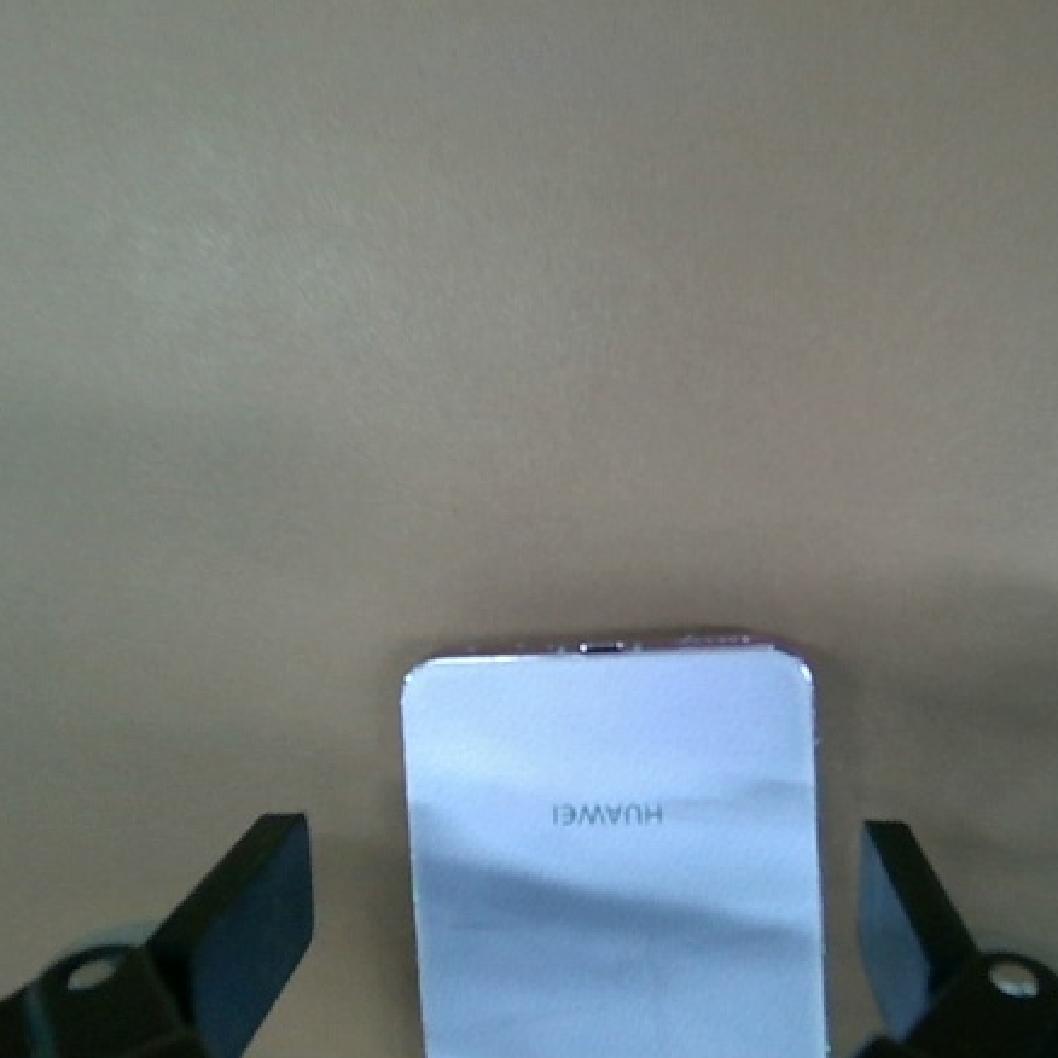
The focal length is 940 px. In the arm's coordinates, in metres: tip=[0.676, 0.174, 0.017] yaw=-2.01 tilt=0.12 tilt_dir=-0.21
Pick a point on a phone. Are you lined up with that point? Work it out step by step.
Phone: at (614, 791)
Going straight down, the gripper lands at: (598, 828)
Offset right in the image: about 0.003 m
Offset up in the image: about 0.007 m
Image right, in the arm's axes = (cos(yaw), sin(yaw)) = (cos(-2.01), sin(-2.01)) = (-0.425, -0.905)
Image up, in the arm's axes = (-sin(yaw), cos(yaw)) = (0.905, -0.425)
Move = offset right * image right + offset up * image up = 0.003 * (-0.425, -0.905) + 0.007 * (0.905, -0.425) = (0.005, -0.006) m
New position = tip + move = (0.676, 0.174) + (0.005, -0.006) = (0.681, 0.168) m
Distance to move = sqrt(0.005^2 + (-0.006)^2) = 0.008 m
Lined up (within 0.02 m)? 0.008 < 0.02, so yes
